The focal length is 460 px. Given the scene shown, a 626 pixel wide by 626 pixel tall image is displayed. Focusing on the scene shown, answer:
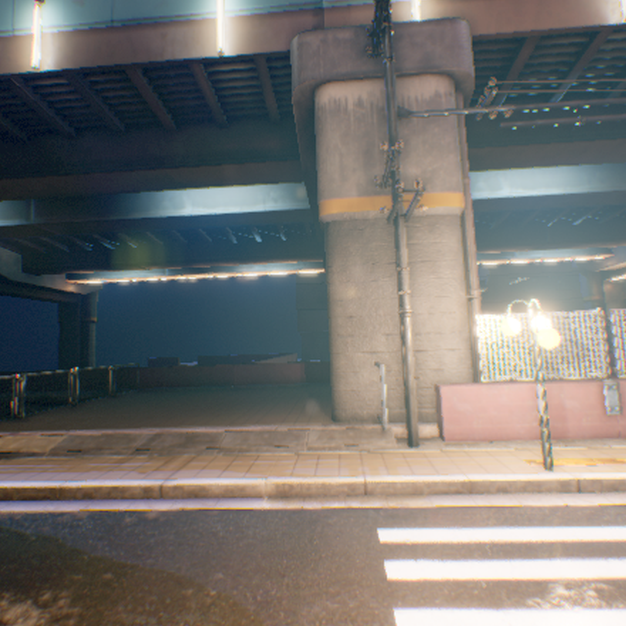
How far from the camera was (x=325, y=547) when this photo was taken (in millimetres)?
4844

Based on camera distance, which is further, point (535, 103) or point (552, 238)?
point (552, 238)

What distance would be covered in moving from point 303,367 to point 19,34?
47.6 ft

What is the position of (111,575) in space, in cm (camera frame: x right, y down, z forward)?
(-188, 243, 438)

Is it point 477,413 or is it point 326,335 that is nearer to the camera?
point 477,413

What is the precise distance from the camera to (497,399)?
27.3 feet

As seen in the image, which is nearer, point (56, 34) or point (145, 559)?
point (145, 559)

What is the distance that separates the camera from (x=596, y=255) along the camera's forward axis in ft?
116

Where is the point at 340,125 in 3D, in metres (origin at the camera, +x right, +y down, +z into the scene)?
(0.64, -4.36, 10.30)

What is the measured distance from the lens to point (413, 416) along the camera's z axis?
8.12 metres

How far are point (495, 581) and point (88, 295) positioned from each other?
44843 mm

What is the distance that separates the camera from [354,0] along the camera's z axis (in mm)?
11251

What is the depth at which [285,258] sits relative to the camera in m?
31.5

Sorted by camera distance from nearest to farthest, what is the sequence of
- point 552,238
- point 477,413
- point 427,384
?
point 477,413 < point 427,384 < point 552,238

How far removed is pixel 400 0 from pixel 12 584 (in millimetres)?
13486

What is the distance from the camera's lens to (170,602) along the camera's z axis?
3903 mm

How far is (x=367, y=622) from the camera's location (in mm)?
3558

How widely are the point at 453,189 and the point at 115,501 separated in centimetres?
876

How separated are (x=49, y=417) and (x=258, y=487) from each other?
8.48m

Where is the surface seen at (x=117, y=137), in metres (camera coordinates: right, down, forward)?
(-6.67, -6.02, 15.07)

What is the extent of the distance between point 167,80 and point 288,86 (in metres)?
3.53

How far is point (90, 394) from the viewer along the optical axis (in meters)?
19.4

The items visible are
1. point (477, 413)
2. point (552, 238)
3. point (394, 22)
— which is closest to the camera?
point (477, 413)
